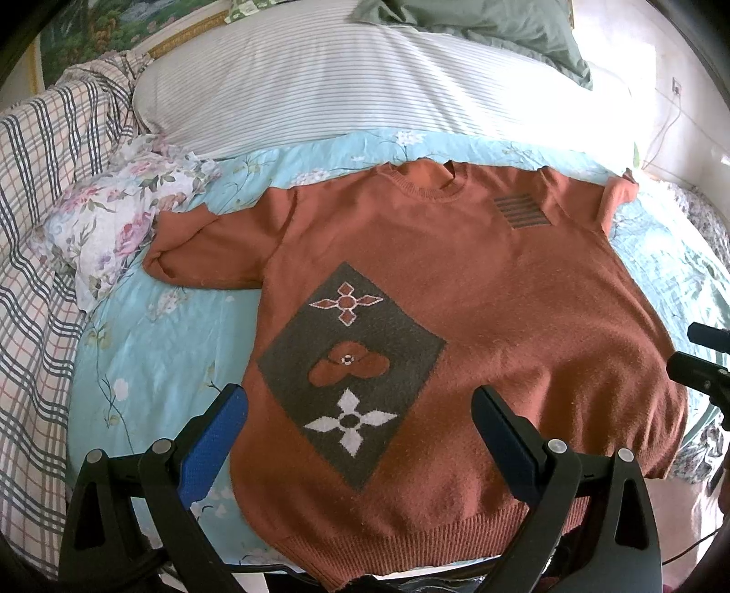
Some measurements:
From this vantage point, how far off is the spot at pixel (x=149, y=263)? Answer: 364mm, roughly.
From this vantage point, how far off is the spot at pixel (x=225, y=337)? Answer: 288mm, roughly.
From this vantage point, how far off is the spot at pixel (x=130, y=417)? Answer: 224mm, roughly.
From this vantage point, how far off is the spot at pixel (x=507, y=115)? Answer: 490mm, roughly.
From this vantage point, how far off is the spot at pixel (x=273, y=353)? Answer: 245mm, roughly.
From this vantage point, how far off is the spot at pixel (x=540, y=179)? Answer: 360mm, roughly.
